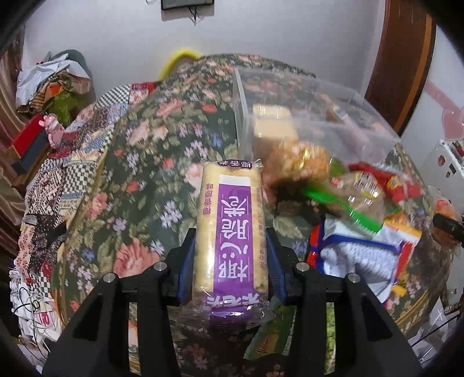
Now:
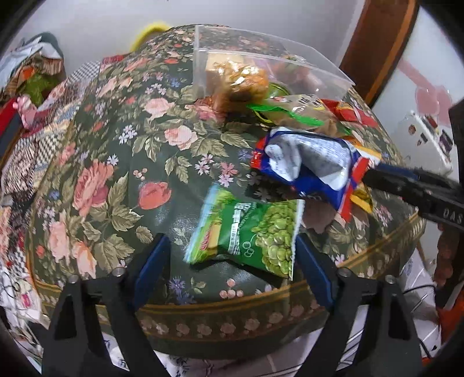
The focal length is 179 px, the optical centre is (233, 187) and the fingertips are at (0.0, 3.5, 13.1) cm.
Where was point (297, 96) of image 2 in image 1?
[353, 176]
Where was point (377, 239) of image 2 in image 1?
[402, 313]
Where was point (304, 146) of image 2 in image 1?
[361, 265]
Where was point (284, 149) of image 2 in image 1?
[340, 257]
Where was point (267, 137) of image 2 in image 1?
[320, 228]
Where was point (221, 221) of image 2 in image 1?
[279, 333]
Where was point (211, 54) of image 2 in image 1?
[261, 122]
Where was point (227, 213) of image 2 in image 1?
[284, 324]
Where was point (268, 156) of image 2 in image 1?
[322, 259]
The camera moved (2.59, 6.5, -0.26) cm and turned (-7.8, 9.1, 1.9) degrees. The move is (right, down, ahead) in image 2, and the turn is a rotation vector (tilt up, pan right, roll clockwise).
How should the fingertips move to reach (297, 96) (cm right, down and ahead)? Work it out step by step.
Match in image 1: (353, 176)
Lens distortion: too large to triangulate
Estimated depth ≈ 16.8 cm
Right of the camera ≈ 7.0 cm
Down from the camera ≈ -10.0 cm
Offset = (right, down, depth) − fingertips = (7.0, -10.0, 16.8) − (0.0, 3.5, 13.1) = (7.0, -13.5, 3.7) cm
Would the fingertips close on that exact spot? no
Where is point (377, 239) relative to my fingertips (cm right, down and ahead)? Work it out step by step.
Match in image 1: (402, 313)
Lens distortion: too large to triangulate
Estimated depth ≈ 13.7 cm
Right of the camera ≈ 15.2 cm
Down from the camera ≈ 5.5 cm
Offset = (right, down, depth) − fingertips = (15.2, 5.5, 13.7) − (0.0, 3.5, 13.1) = (15.2, 2.0, 0.6) cm
Would the fingertips close on that exact spot? no
